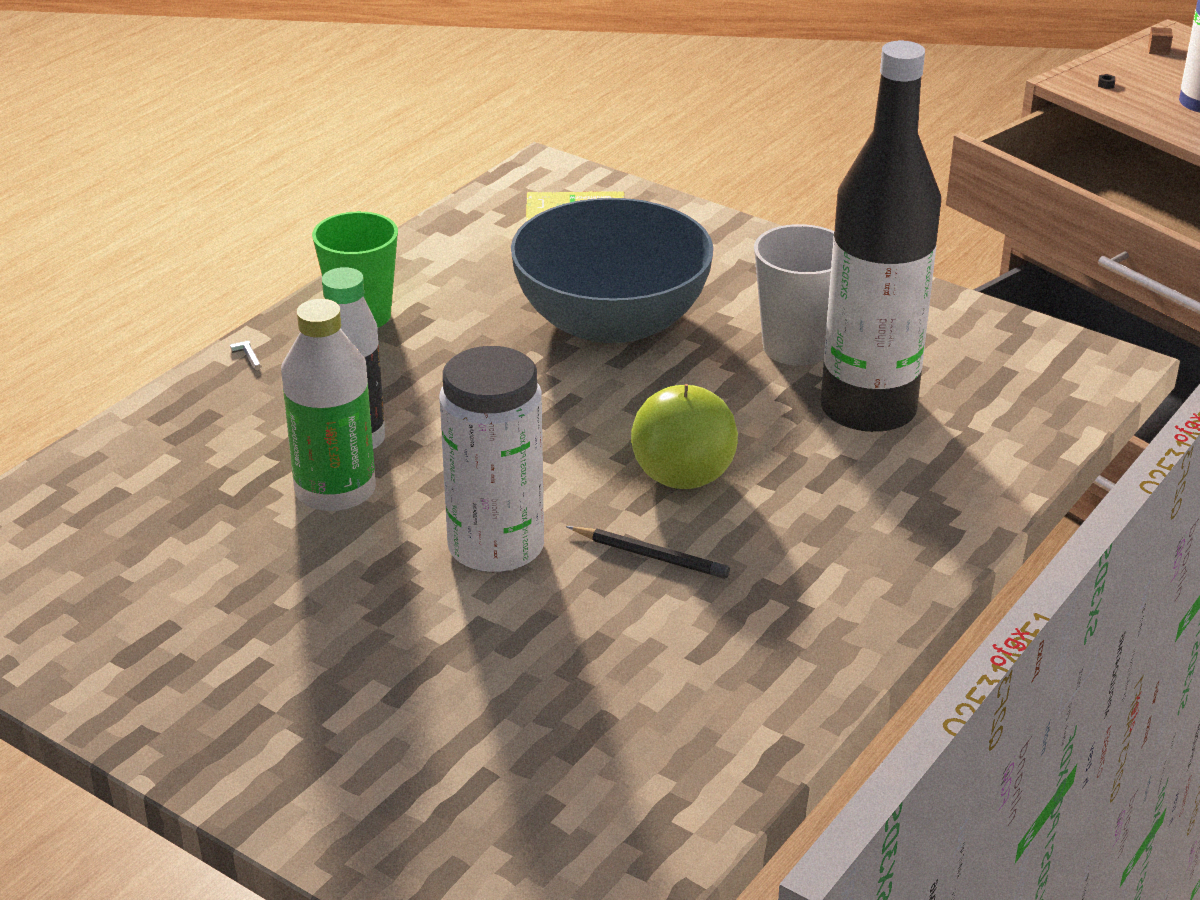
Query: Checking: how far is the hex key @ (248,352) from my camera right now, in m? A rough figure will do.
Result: 1.6 metres.
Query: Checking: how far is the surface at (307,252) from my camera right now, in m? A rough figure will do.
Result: 3.2 metres.
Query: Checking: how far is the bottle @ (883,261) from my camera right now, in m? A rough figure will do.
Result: 1.5 metres.
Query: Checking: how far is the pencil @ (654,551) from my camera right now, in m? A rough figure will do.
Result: 1.4 metres.
